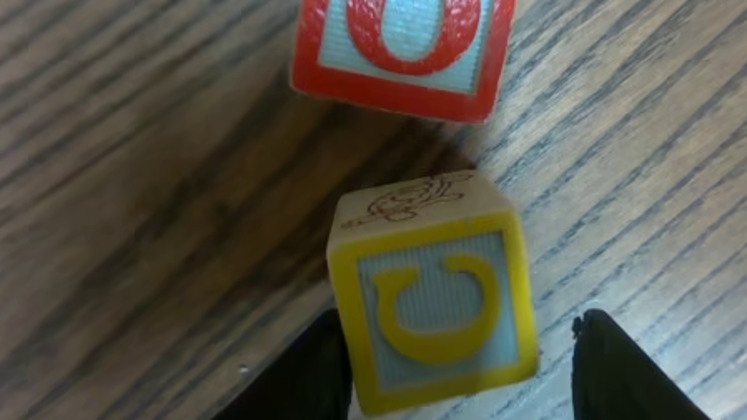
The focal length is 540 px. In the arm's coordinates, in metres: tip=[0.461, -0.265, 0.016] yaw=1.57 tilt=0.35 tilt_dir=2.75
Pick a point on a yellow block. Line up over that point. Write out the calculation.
Yellow block: pixel (433, 305)
Going straight down, the gripper lands at: (450, 339)
Error right in the image ≈ -0.005 m
Error up in the image ≈ 0.012 m
Image right, in the arm's axes = (cos(yaw), sin(yaw)) = (cos(1.57), sin(1.57)) = (0.001, 1.000)
Image up, in the arm's axes = (-sin(yaw), cos(yaw)) = (-1.000, 0.001)
Move = error right * image right + error up * image up = -0.005 * (0.001, 1.000) + 0.012 * (-1.000, 0.001) = (-0.012, -0.005) m
Goal = tip + move = (0.461, -0.265) + (-0.012, -0.005) = (0.449, -0.270) m
Length of the move = sqrt((-0.012)^2 + (-0.005)^2) = 0.013 m
Lined up to begin with (within 0.02 m)? 0.013 < 0.02, so yes
